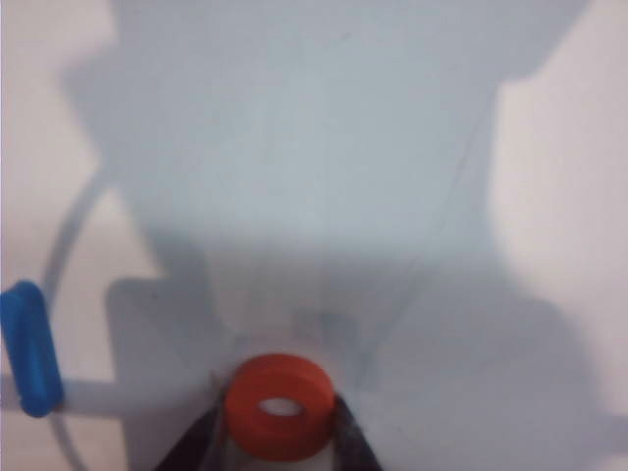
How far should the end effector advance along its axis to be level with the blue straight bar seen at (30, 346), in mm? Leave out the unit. 5
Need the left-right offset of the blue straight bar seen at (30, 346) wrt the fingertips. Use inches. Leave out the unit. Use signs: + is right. -2.1
